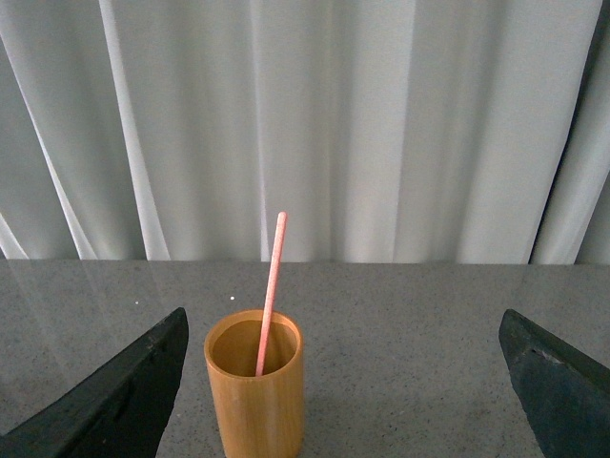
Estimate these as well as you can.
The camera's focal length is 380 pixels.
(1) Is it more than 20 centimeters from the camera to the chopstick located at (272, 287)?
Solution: yes
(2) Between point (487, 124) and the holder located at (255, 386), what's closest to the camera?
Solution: the holder located at (255, 386)
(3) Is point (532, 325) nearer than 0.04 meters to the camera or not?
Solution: no
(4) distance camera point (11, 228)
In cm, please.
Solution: 63.7 centimeters
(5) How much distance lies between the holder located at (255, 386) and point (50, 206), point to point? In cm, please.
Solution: 55.5 centimeters
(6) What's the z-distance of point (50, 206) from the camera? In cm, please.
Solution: 63.6 centimeters
